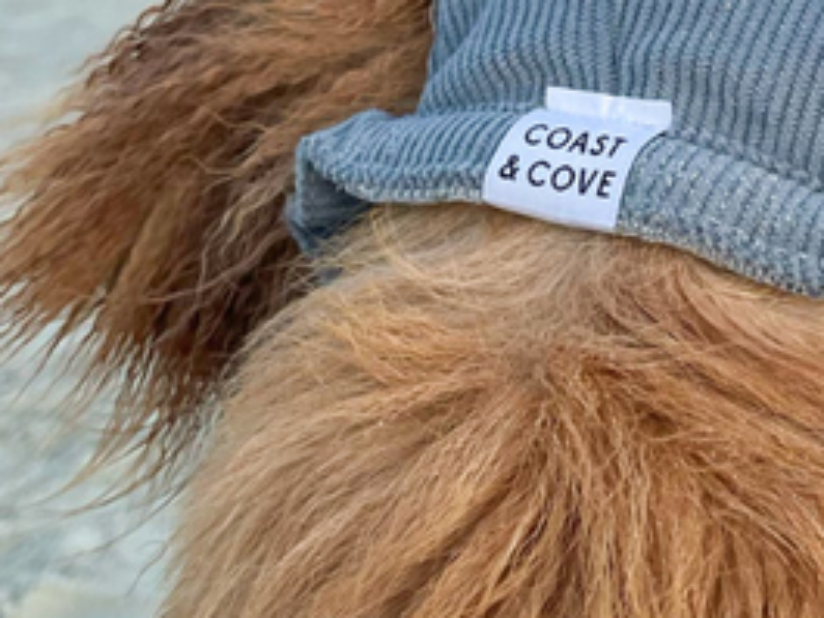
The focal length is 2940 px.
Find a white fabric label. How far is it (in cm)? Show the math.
Location: (573, 156)
Opposite edges: (483, 200), (670, 104)
Apparent size = sqrt((670 - 483)**2 + (200 - 104)**2) = 210 px
Real size ~ 3.9 cm
Distance from the camera = focal length * real size / apparent size = 2940 * 3.9 / 210 = 54.6 cm
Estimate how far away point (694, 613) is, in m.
0.49
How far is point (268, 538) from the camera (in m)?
0.52
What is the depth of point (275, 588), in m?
0.51
